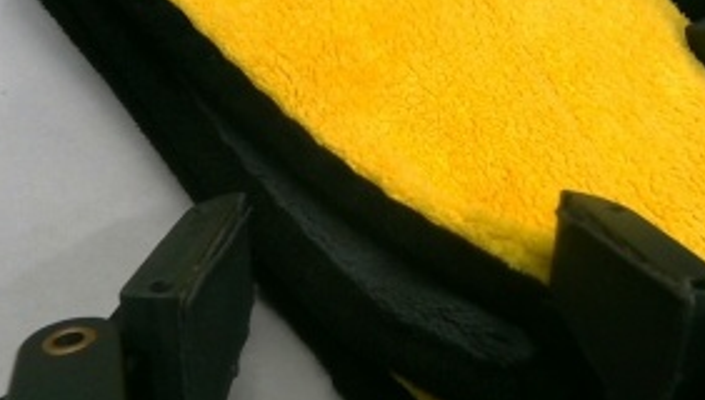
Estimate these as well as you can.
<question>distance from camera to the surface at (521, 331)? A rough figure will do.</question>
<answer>10 cm</answer>
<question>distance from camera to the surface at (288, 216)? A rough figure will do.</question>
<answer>10 cm</answer>
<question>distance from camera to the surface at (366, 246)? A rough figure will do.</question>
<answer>10 cm</answer>
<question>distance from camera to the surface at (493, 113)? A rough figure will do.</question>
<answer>12 cm</answer>
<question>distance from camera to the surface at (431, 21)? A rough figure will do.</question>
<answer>14 cm</answer>
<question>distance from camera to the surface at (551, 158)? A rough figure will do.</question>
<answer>12 cm</answer>
